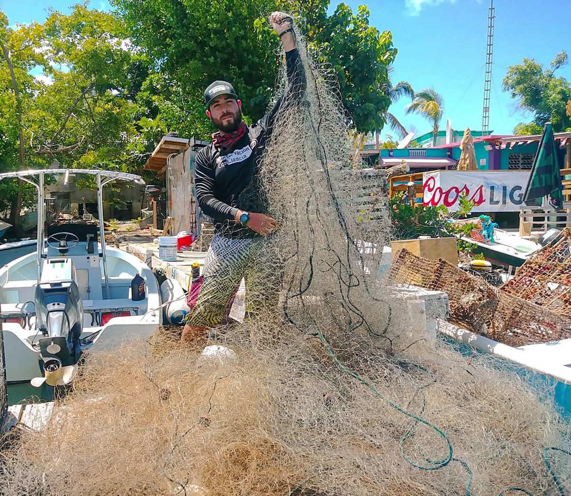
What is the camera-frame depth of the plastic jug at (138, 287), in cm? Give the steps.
Opposite edges: (137, 273), (138, 301)
Actual size across the line of sight ≈ 32.9 cm
Size in pixels = sqrt((138 - 137)^2 + (301 - 273)^2) = 28 px
Focal length ≈ 470 px
Distance = focal length * actual size / size in pixels = 470 * 32.9 / 28 = 552.2 cm
